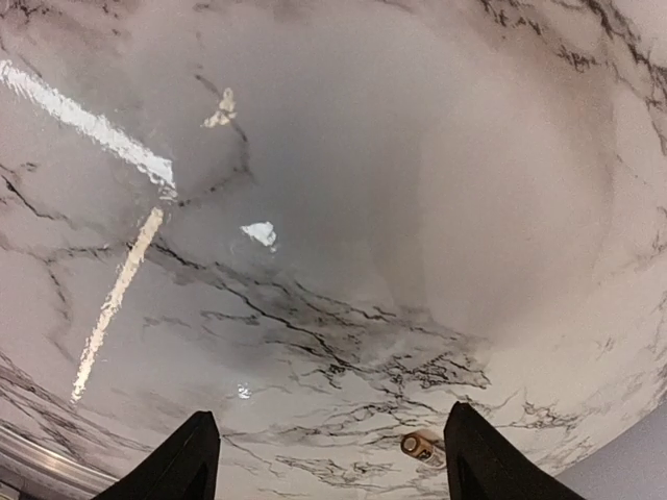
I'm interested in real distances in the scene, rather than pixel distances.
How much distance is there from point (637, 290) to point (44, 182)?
20.0 centimetres

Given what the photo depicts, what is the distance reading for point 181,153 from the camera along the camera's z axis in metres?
0.07

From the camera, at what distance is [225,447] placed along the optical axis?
0.463 ft

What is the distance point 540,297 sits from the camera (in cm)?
10.0

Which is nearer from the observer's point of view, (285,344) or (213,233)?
(213,233)

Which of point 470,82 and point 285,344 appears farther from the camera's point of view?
point 285,344

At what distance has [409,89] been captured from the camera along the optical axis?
63 mm

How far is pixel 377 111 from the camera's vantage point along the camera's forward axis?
0.07 m

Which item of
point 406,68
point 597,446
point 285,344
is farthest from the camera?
point 597,446

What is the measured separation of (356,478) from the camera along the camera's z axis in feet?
0.58

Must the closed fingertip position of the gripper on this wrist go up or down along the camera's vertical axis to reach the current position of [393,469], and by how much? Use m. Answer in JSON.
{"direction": "down", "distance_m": 0.073}

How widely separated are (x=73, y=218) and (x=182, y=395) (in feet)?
0.24

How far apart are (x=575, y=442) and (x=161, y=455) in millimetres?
303

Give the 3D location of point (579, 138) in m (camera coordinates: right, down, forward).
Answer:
(0.062, -0.027, 0.070)

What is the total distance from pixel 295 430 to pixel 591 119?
0.15m

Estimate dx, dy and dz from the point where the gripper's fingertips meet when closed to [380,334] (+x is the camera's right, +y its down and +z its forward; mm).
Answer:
(14, -26, 8)

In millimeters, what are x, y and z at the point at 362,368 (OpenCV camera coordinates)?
(12, 39, 111)

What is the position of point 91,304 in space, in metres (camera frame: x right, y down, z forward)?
(-0.067, 0.016, 0.088)

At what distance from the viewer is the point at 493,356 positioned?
0.379 ft

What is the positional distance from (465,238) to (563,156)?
1.29 inches

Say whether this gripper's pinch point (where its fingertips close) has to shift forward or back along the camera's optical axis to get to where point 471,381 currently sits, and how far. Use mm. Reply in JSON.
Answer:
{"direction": "forward", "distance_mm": 30}

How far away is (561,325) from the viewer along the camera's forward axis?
0.11 m

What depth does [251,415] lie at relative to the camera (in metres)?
0.12

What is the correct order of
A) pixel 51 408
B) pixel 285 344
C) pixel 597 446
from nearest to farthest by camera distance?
1. pixel 285 344
2. pixel 51 408
3. pixel 597 446

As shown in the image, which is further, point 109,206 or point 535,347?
point 535,347

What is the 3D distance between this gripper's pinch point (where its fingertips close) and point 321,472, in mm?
99

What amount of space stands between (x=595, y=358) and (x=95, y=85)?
20.8cm
